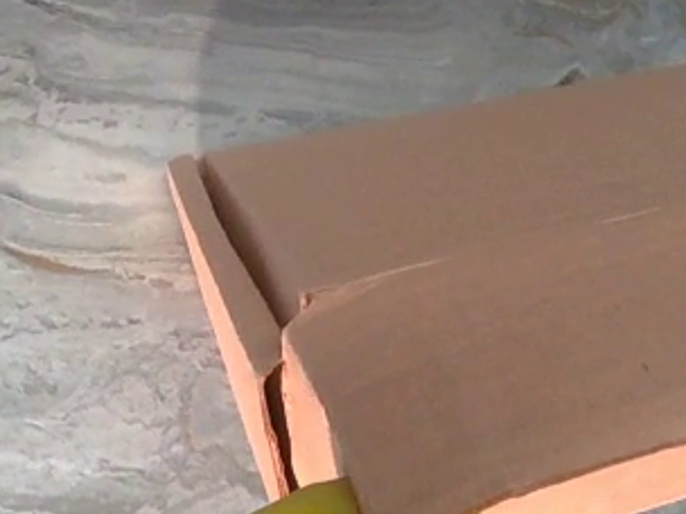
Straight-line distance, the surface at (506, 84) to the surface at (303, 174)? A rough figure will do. approximately 0.09 m
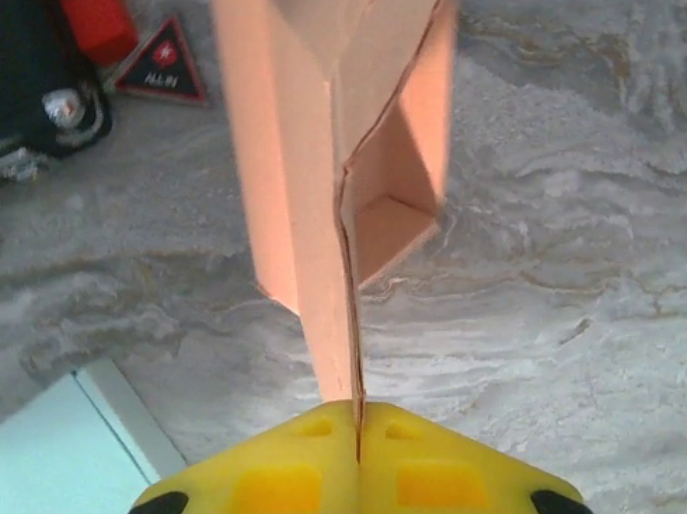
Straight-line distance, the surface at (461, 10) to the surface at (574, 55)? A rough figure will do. approximately 0.08 m
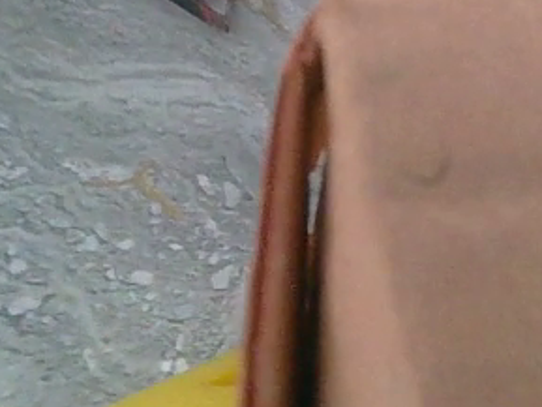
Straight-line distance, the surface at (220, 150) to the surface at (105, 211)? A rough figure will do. approximately 0.03 m
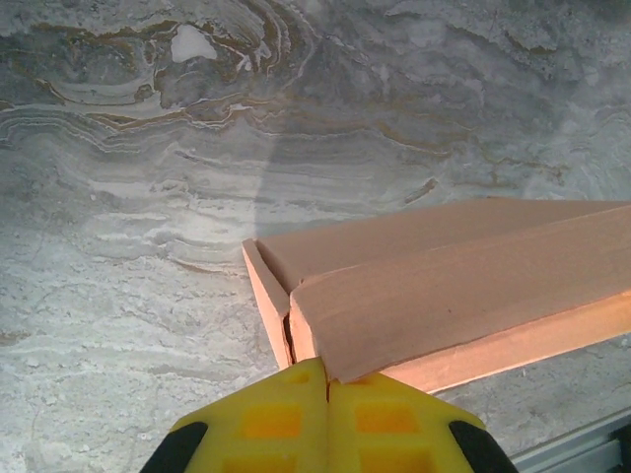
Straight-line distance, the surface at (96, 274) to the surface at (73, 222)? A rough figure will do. approximately 0.03 m
